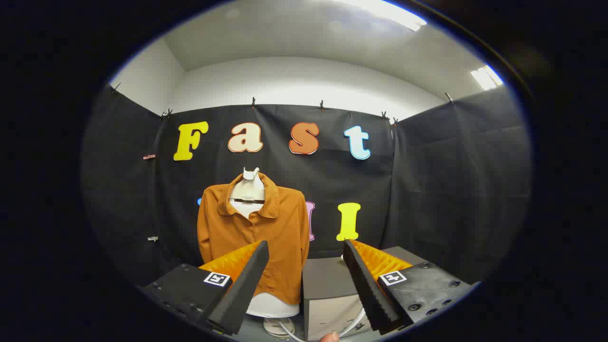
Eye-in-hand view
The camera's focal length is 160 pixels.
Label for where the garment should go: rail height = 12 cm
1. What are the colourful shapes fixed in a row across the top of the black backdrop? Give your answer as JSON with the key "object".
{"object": "letters"}
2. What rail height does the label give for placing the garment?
The label gives a rail height of 12 cm.
3. At what distance from the camera does the white mannequin torso at pixel (249,189) appear?
roughly 54.3 centimeters
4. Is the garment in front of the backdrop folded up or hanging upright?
It is hanging upright on a white form.
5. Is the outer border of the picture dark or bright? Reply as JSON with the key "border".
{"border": "dark"}
